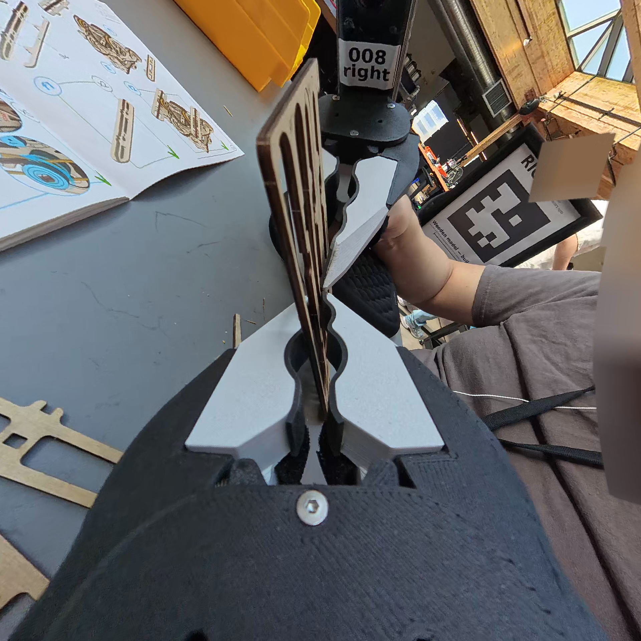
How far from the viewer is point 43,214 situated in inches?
4.36

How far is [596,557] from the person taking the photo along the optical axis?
0.694ft

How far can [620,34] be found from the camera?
4.059 metres

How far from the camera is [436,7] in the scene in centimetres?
470.0

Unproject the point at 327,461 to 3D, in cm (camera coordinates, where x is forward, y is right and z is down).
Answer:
(16.4, 0.4, 8.6)

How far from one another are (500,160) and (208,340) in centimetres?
72.8

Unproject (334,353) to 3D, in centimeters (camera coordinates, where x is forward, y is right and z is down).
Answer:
(10.4, 0.5, 1.3)

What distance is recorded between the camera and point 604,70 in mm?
4512

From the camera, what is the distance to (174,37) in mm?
268

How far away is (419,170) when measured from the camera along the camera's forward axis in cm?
369.9

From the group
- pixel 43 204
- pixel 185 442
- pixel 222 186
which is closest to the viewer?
pixel 185 442

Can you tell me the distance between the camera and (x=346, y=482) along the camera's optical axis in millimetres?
167

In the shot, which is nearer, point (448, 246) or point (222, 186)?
point (222, 186)

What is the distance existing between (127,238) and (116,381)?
7.6 centimetres

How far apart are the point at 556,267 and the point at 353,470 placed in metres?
1.737

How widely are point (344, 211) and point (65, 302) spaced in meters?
0.140

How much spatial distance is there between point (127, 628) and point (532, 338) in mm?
409

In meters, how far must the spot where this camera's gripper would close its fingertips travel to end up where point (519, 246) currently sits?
0.704

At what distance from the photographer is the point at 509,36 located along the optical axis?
15.636 feet

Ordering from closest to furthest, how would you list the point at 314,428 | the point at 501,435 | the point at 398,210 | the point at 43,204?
the point at 43,204 → the point at 314,428 → the point at 398,210 → the point at 501,435

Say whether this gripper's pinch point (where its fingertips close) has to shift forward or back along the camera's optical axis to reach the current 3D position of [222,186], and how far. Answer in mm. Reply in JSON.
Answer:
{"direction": "forward", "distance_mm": 64}

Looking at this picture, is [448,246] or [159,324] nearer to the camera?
[159,324]

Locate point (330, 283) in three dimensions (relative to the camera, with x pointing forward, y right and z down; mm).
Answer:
(147, 5, -20)

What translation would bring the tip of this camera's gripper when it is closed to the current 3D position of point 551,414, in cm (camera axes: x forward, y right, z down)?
(12.0, 23.4, 11.0)

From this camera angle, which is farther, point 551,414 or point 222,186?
point 551,414

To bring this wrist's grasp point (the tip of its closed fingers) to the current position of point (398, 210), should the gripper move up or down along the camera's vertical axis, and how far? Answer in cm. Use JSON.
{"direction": "up", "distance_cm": 9.2}

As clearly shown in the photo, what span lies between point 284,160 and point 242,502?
0.079 m
